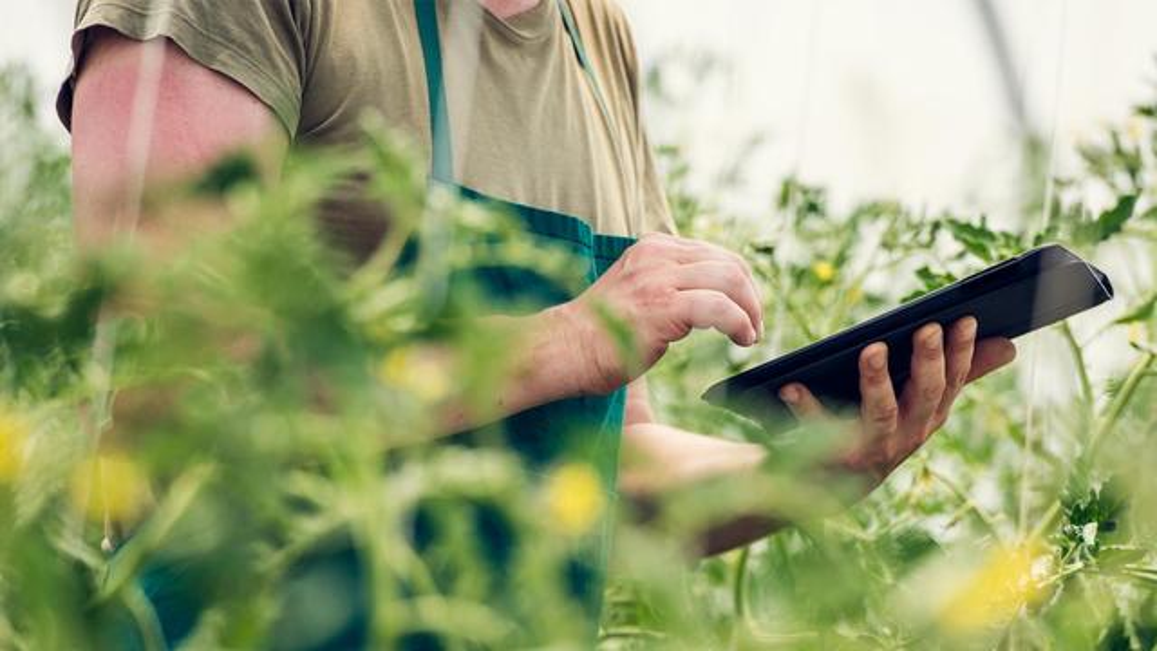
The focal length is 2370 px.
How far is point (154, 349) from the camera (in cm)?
73.5
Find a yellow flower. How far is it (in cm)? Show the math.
Location: (995, 590)
Endpoints: (948, 628), (1040, 550)
Size in pixels = √((1040 − 948)² + (628 − 550)²) = 121 px
True size ≈ 4.5 cm
Distance from the camera = focal length × true size / size in pixels = 2370 × 4.5 / 121 = 88.1 cm
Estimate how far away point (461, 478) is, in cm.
75.6
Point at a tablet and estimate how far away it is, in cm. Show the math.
Location: (975, 295)
Endpoints: (707, 400), (1098, 270)
Size in pixels = √((1098 − 707)² + (400 − 270)²) = 412 px
True size ≈ 22.5 cm
Distance from the camera = focal length × true size / size in pixels = 2370 × 22.5 / 412 = 129.4 cm
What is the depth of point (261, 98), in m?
1.265
